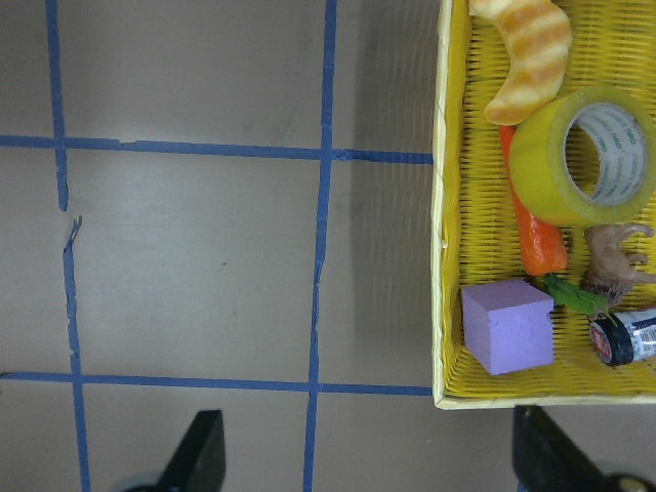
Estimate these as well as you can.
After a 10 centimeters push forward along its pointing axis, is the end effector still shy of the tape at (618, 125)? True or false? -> true
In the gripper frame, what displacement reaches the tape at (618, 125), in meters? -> right by 0.224, up by 0.134, forward by 0.248
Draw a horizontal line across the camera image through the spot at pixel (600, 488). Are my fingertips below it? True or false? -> false
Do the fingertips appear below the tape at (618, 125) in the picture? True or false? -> true
